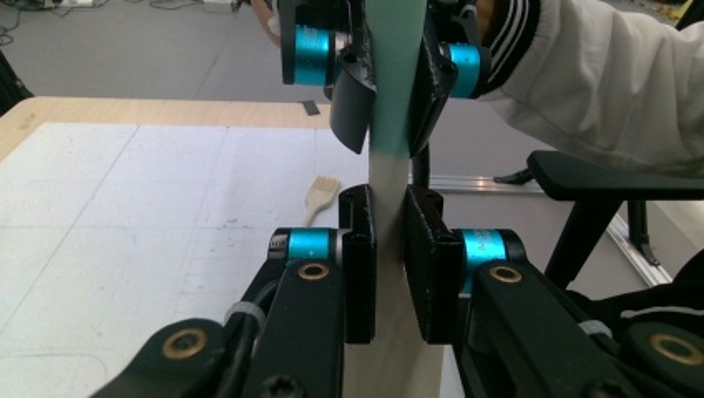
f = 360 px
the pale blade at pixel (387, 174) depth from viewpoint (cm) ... 10
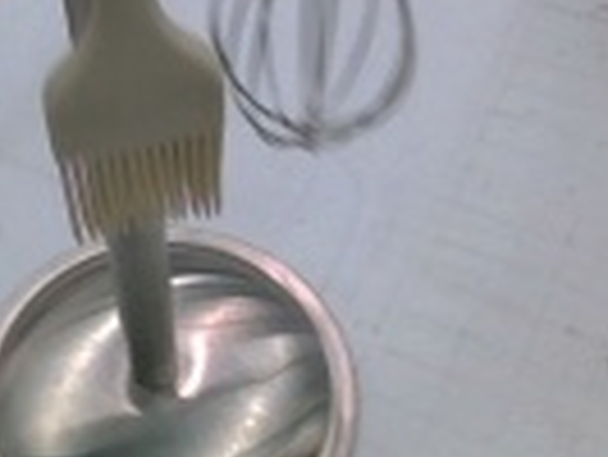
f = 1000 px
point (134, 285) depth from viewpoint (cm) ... 31
